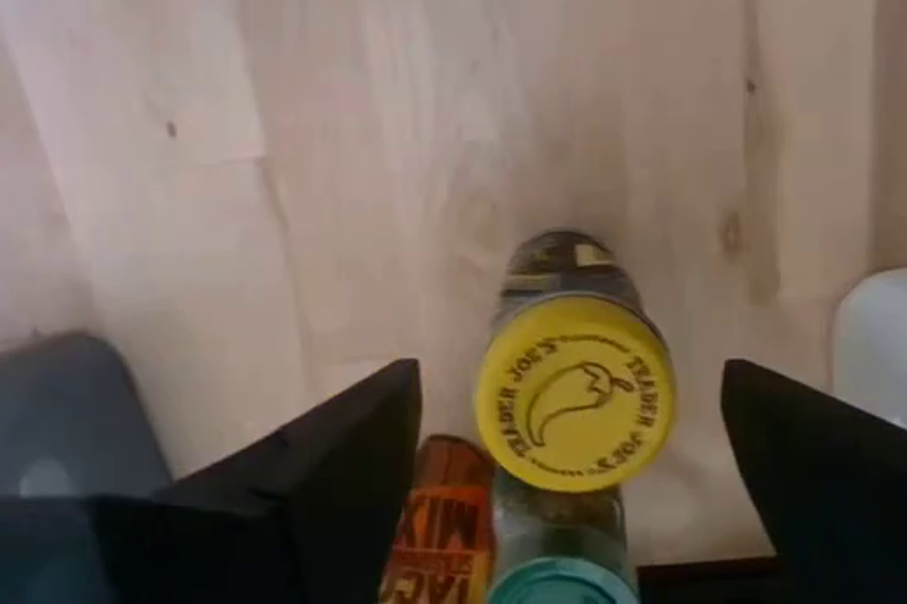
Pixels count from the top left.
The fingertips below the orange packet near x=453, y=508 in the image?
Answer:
No.
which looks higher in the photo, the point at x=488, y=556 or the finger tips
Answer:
The finger tips are higher in the photo.
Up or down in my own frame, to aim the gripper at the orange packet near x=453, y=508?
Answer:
To aim directly at the orange packet near x=453, y=508, the end effector must shift, in its own frame, down.
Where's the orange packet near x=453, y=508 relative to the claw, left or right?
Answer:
The side of the gripper that the orange packet near x=453, y=508 is on is the left.
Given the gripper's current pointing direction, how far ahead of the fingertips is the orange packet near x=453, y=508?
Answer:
In the gripper's forward direction, the gap from the tips to the orange packet near x=453, y=508 measures 7.9 cm.
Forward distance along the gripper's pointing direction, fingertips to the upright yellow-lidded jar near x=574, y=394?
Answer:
Along the tool axis, the upright yellow-lidded jar near x=574, y=394 sits beyond the tool tip by 1.9 cm.
